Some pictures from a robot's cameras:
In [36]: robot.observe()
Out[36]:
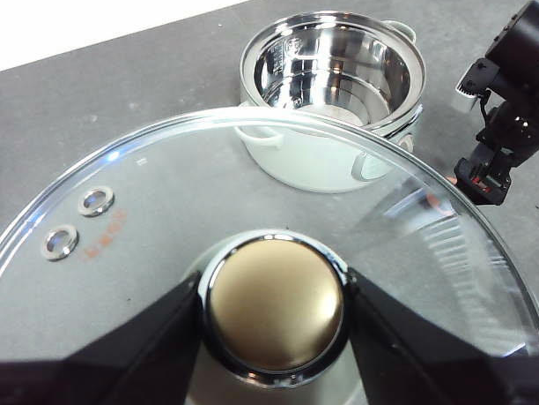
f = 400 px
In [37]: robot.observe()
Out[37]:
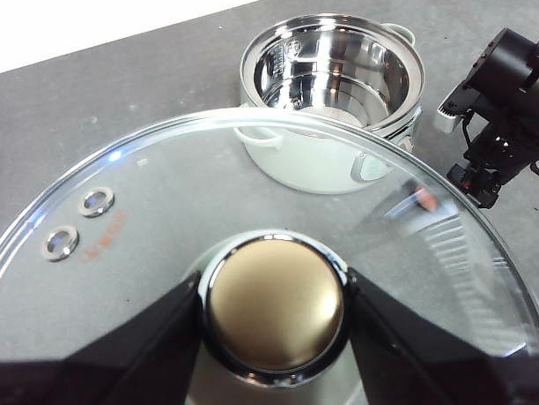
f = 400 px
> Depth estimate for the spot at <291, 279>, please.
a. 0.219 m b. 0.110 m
b
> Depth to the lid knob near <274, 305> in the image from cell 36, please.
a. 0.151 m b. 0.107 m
b
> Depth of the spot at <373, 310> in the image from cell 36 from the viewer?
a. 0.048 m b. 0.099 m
b
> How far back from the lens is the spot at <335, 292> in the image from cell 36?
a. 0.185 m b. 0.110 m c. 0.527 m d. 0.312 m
b
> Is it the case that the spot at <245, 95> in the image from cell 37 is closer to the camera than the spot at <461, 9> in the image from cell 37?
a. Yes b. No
a
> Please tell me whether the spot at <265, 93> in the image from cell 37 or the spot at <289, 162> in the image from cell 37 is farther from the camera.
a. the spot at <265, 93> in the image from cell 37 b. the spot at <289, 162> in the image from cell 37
a
